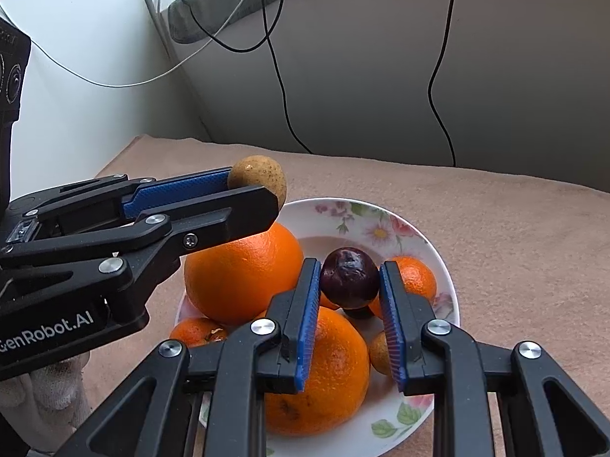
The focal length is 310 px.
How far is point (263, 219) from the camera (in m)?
0.114
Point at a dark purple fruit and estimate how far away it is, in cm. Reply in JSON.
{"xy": [348, 280], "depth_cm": 10.9}
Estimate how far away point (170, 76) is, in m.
0.506
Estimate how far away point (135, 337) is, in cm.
19.7
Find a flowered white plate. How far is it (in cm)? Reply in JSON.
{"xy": [323, 226], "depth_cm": 21.7}
